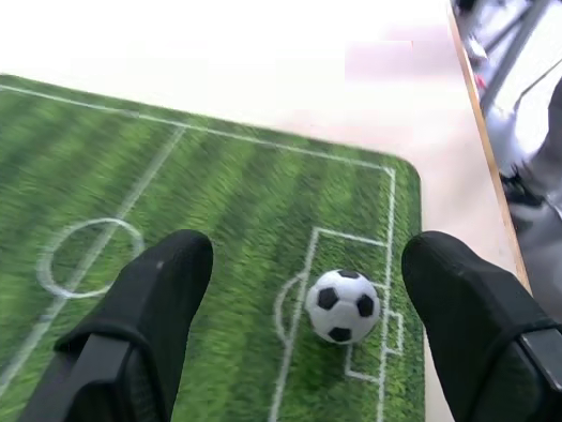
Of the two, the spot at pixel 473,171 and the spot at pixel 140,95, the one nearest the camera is the spot at pixel 473,171.
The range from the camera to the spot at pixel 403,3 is 36.2 cm.
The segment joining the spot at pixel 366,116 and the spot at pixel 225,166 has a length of 8.9 cm.
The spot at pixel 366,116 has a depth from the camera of 24.3 cm.
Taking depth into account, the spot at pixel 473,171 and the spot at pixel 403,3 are 21.7 cm apart.
